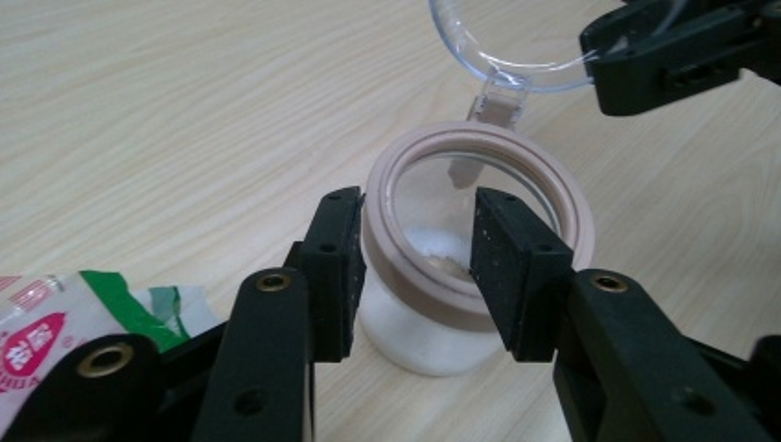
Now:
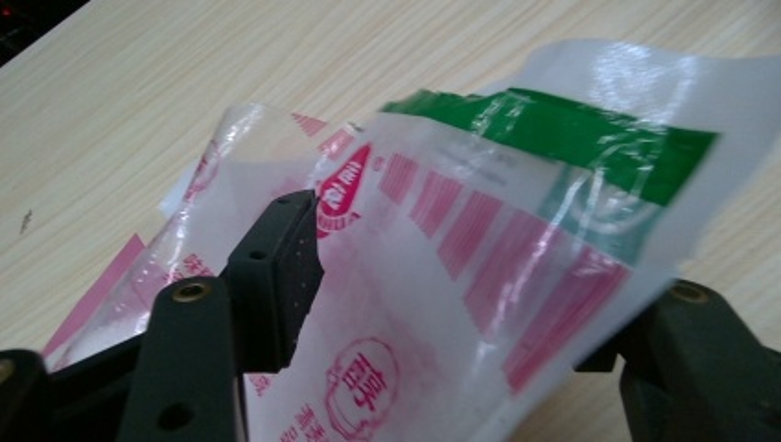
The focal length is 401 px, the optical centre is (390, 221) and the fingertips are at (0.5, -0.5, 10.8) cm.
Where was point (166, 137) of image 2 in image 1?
out of view
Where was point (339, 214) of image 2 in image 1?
[22, 375]
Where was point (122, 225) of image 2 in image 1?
out of view
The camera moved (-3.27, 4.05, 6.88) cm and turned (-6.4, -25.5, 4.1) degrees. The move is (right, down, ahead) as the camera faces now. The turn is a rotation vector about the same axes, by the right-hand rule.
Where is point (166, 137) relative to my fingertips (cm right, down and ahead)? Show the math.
Same point in image 1: out of view, so can't triangulate
Estimated depth ≈ 22.0 cm
Right of the camera = (x − centre x) × depth ÷ focal length = (166 − 390) × 22.0 ÷ 401 = -12.3 cm
Down from the camera = (y − centre y) × depth ÷ focal length = (137 − 221) × 22.0 ÷ 401 = -4.6 cm
Offset = (right, down, depth) − fingertips = (-12.3, -4.6, 22.0) − (0.5, -0.5, 10.8) = (-12.8, -4.1, 11.2) cm
Is that point where the fingertips would close? no
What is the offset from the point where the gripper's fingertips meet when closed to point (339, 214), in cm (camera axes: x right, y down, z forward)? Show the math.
Same point in image 1: (22, 375)
Lens distortion: small
Without the rotation = (22, 375) rotated by (6.4, 25.5, -4.1) degrees = (280, 311)
Parallax in y = 311 − 214 = 97 px
Pixels from centre = 311 − 221 = 90 px
Depth = (focal length × move down − pixels from centre × move ahead) ÷ parallax = (401 × 4.05 − 90 × 6.88) ÷ 97 = (1624.05 − 619.2) ÷ 97 = 1004.85 ÷ 97 = 10.4 cm
Right of the camera = (x − centre x) × depth ÷ focal length = (339 − 390) × 10.4 ÷ 401 = -1.3 cm
Down from the camera = (y − centre y) × depth ÷ focal length = (214 − 221) × 10.4 ÷ 401 = -0.2 cm
Offset = (right, down, depth) − fingertips = (-1.3, -0.2, 10.4) − (0.5, -0.5, 10.8) = (-1.8, 0.3, -0.4) cm
Is that point where the fingertips would close? yes
